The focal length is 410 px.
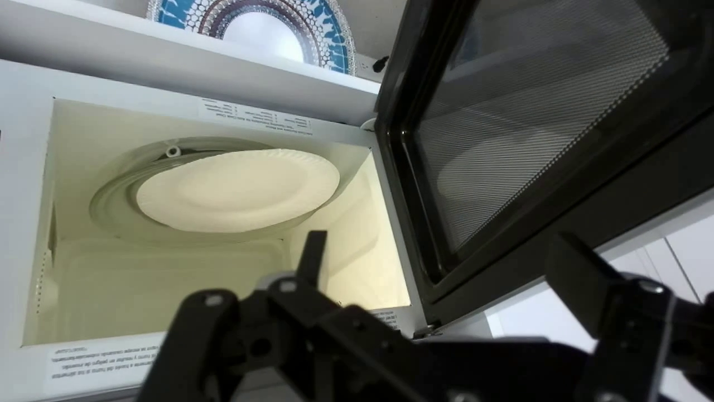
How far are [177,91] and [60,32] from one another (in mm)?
102

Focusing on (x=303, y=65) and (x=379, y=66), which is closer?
(x=303, y=65)

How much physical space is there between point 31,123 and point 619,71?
1.299 ft

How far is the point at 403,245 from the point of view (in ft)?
1.481

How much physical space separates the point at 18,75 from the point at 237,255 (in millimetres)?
406

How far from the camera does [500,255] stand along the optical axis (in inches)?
11.65

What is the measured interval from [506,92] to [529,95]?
0.077ft

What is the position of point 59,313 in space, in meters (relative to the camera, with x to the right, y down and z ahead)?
(-0.381, 0.140, 0.520)

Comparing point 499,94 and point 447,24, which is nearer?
point 499,94

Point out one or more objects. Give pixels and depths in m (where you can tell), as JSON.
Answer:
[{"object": "white plate", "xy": [240, 190], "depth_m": 0.494}, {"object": "microwave door", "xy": [535, 112], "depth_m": 0.273}, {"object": "glass turntable", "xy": [109, 197]}]

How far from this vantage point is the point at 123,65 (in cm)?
36.9

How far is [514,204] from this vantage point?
0.295 m

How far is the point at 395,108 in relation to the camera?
1.440 feet

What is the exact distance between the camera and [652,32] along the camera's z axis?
0.629 ft

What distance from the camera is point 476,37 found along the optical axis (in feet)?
1.054

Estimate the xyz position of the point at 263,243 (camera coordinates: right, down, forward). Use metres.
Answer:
(-0.165, 0.069, 0.694)

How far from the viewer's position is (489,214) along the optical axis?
1.077ft

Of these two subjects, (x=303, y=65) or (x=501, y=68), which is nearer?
(x=501, y=68)
